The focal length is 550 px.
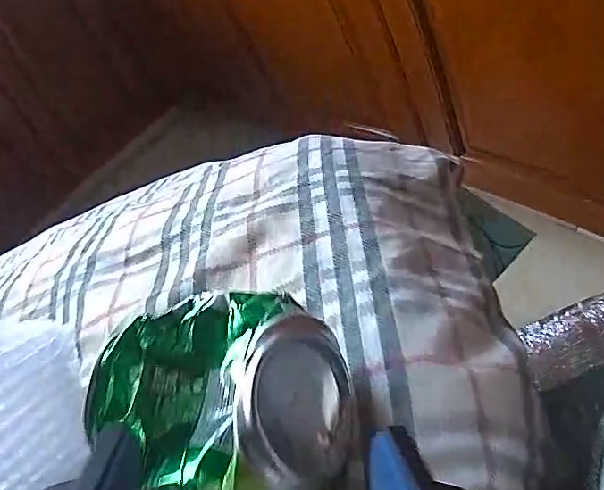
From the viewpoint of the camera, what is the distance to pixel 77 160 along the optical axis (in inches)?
55.80

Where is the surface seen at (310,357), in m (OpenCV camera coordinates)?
(0.003, 0.033, 0.161)

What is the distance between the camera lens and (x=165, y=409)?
17.6 centimetres

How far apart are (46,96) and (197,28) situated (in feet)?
1.606

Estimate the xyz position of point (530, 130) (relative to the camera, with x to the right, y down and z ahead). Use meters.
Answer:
(0.305, -0.155, 0.679)

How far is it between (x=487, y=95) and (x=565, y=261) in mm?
255

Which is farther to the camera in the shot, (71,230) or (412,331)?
(71,230)

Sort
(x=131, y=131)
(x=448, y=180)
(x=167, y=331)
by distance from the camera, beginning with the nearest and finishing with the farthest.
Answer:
(x=167, y=331) < (x=448, y=180) < (x=131, y=131)

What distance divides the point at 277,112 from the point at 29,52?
67.5cm

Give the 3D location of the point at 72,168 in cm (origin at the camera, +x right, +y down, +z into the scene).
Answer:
(-62.7, -22.2, 141.8)

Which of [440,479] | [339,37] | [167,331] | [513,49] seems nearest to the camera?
[440,479]

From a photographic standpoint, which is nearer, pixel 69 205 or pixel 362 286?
pixel 362 286

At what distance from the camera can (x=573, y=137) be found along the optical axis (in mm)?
624

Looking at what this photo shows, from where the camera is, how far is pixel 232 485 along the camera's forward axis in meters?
0.141

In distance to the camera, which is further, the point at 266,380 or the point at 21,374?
the point at 21,374

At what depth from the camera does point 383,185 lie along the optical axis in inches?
10.58

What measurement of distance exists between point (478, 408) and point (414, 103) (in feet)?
2.371

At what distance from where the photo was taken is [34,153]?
4.368 feet

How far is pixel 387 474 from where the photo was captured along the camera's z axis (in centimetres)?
10.4

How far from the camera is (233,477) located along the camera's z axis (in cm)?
14.0

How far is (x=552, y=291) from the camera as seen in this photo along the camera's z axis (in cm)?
70.3

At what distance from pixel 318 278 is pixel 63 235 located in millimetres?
266
